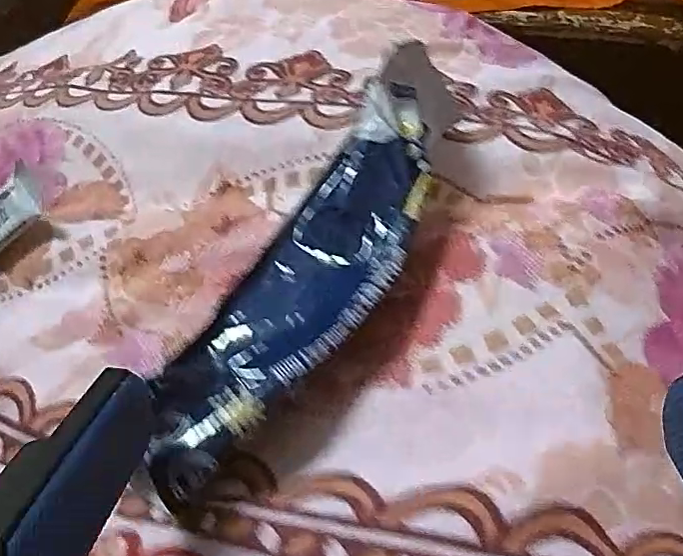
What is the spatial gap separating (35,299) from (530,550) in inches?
6.27

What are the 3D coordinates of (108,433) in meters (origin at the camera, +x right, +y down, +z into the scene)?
(-0.039, 0.027, 0.097)

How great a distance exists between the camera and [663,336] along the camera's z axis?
149 mm

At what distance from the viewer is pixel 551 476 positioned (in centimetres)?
11.8

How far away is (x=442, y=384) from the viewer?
0.140 meters

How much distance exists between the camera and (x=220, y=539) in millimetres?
117

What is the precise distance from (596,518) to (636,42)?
532 mm

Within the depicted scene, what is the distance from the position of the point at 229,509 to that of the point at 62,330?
83 millimetres

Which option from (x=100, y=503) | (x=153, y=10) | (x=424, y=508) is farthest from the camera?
(x=153, y=10)

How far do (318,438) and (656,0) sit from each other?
567 mm

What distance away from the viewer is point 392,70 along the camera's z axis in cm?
17.8

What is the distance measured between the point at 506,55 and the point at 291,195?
0.386 feet

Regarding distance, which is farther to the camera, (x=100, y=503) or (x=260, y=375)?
(x=260, y=375)

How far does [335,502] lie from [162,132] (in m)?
0.161

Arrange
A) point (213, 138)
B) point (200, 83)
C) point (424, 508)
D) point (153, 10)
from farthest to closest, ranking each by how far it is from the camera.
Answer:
point (153, 10)
point (200, 83)
point (213, 138)
point (424, 508)

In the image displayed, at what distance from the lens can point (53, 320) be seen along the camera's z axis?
175mm

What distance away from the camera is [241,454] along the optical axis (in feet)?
0.451

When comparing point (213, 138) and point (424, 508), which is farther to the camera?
point (213, 138)

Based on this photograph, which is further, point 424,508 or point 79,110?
point 79,110

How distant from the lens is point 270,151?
0.213 meters

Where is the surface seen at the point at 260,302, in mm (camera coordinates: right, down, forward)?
(-19, 6, 145)

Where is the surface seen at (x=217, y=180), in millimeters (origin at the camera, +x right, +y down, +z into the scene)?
(-44, -33, 212)

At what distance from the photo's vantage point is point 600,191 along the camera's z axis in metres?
0.181
